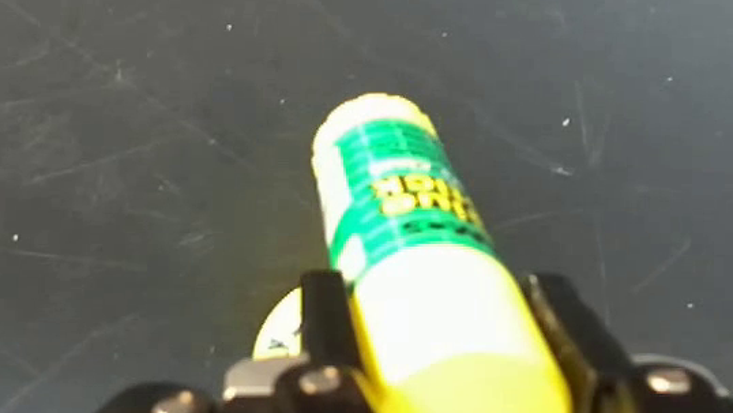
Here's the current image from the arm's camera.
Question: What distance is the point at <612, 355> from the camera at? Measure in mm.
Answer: 143 mm or so.

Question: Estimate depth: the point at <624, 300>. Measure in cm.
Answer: Somewhere near 36.0 cm.

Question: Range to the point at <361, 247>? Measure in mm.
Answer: Roughly 170 mm.

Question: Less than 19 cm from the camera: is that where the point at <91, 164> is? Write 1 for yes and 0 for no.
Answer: 0

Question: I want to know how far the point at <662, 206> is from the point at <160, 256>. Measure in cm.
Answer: I get 17.0 cm.

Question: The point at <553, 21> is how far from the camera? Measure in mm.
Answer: Around 316 mm.

